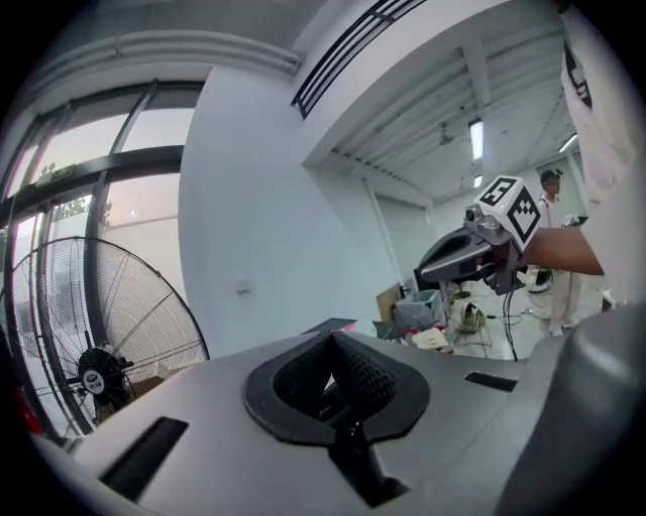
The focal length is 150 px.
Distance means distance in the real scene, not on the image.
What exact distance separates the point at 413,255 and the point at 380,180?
1682 millimetres

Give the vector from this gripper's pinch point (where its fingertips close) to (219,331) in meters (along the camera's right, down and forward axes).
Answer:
(-0.692, 0.418, 0.692)

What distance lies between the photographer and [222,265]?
0.916 meters

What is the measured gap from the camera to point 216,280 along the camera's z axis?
0.870 meters

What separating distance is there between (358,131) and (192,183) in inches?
72.47

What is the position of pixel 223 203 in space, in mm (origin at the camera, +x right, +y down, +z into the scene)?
(-781, -414, 993)

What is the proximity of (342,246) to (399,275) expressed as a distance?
1.127 meters

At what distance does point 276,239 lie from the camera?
1197 millimetres

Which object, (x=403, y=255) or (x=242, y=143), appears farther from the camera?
(x=403, y=255)

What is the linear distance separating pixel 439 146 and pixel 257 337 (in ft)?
11.859

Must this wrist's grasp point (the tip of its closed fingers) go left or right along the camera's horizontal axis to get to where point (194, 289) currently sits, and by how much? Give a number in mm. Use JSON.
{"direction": "left", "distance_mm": 838}

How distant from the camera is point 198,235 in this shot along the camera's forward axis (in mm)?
848

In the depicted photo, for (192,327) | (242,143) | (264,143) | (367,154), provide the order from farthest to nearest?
(367,154), (264,143), (242,143), (192,327)

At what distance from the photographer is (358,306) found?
1555 millimetres

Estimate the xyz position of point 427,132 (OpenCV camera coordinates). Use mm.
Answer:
(1447, -1804, 1582)

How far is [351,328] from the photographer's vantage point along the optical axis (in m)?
0.640

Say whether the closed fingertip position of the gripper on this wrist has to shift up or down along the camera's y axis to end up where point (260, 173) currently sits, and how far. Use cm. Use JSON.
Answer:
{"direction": "up", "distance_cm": 81.8}

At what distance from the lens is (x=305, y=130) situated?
1439 mm

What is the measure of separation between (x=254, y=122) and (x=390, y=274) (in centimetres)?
257.6

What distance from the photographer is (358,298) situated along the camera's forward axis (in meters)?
1.581

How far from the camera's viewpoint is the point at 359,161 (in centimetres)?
212.9

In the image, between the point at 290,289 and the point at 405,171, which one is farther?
the point at 405,171

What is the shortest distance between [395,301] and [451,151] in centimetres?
301.5

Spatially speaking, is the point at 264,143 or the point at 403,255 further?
the point at 403,255

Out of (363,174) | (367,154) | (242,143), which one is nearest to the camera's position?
(242,143)

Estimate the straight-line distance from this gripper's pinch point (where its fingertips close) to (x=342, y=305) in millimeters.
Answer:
1392

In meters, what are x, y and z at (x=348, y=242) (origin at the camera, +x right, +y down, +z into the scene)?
(0.248, -0.171, 1.703)
